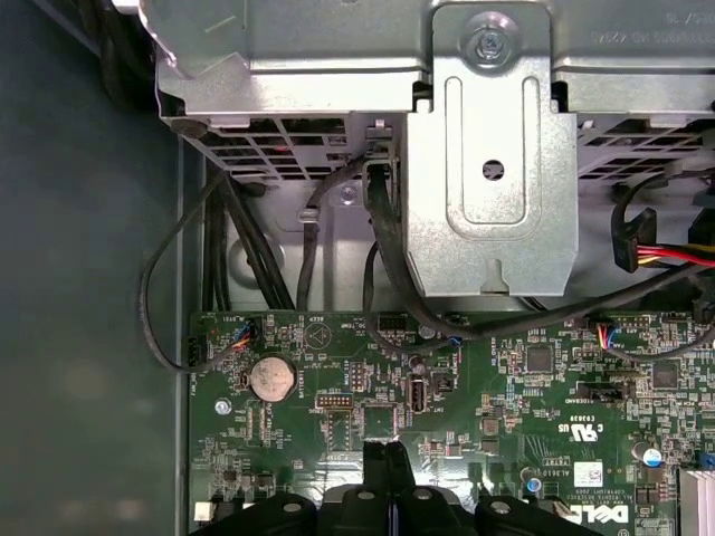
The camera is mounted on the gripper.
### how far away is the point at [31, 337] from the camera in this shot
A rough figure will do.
11 cm

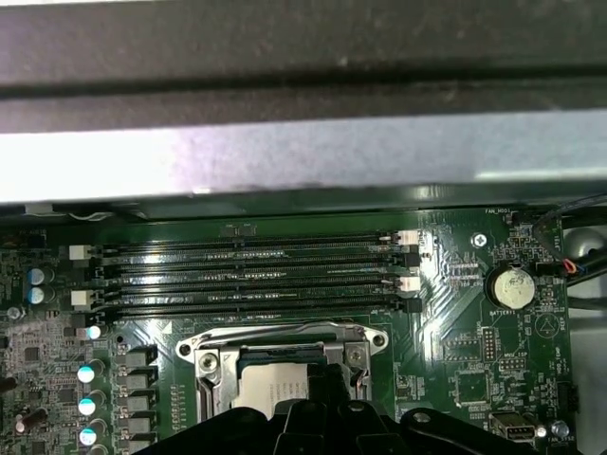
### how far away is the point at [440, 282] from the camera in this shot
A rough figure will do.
18 cm

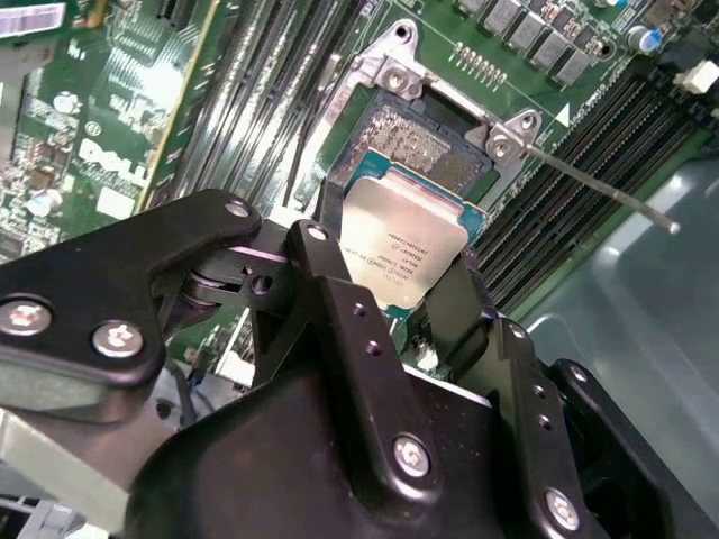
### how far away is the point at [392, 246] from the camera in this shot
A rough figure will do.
15 cm

